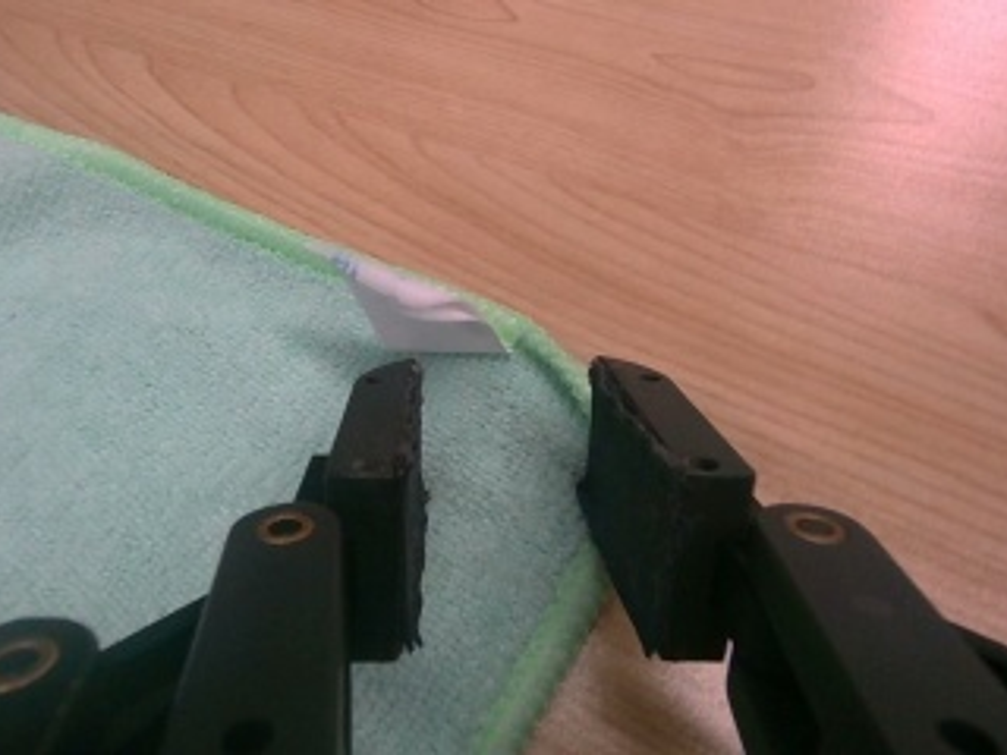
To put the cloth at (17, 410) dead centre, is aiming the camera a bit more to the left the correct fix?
Yes
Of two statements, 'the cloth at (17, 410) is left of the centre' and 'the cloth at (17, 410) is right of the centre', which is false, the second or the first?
The second
